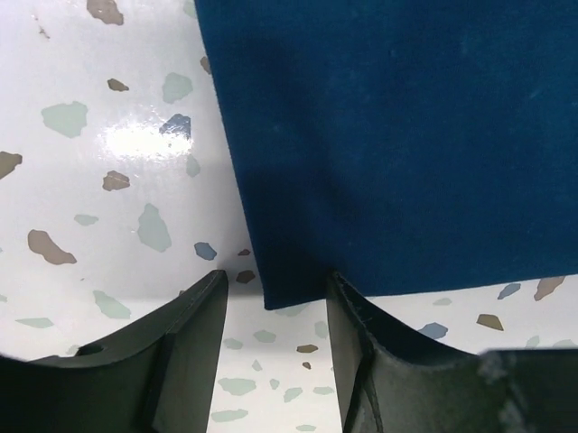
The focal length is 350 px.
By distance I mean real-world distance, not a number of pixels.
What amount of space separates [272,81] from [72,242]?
3.95 inches

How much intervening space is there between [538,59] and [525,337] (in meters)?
0.14

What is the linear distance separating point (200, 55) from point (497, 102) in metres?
0.10

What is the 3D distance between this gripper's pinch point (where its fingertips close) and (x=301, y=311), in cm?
2.5

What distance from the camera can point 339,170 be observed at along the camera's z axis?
0.405 ft

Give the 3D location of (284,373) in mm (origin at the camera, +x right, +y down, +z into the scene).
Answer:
(-5, 80, 182)

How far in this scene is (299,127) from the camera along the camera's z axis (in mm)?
115

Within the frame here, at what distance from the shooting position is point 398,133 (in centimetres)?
11.7

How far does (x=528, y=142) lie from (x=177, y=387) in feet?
0.43

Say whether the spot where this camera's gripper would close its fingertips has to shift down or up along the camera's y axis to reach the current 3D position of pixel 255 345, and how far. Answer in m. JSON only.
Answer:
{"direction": "down", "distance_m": 0.037}

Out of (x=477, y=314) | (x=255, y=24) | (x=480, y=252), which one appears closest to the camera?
(x=255, y=24)

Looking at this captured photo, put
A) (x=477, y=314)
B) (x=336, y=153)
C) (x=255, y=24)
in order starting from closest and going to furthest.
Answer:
(x=255, y=24)
(x=336, y=153)
(x=477, y=314)

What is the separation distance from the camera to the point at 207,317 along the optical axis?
11.0 centimetres

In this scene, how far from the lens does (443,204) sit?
0.13m

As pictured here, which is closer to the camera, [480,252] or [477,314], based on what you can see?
[480,252]

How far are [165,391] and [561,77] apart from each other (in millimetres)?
143

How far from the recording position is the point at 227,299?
14.5cm

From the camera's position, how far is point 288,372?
18.2 centimetres

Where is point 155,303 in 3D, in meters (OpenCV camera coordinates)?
(-0.062, 0.037, 0.155)

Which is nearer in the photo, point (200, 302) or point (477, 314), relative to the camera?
point (200, 302)

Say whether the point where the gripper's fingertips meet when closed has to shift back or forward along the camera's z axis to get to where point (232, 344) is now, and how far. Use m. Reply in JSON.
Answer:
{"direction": "forward", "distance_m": 0.022}

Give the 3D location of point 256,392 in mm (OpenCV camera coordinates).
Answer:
(-21, 94, 189)

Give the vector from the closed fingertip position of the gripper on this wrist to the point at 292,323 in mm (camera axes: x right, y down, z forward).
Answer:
(7, 25, 17)

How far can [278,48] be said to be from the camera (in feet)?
0.34

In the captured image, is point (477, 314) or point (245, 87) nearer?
point (245, 87)

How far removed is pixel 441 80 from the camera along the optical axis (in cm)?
10.9

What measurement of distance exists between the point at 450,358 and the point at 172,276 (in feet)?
0.38
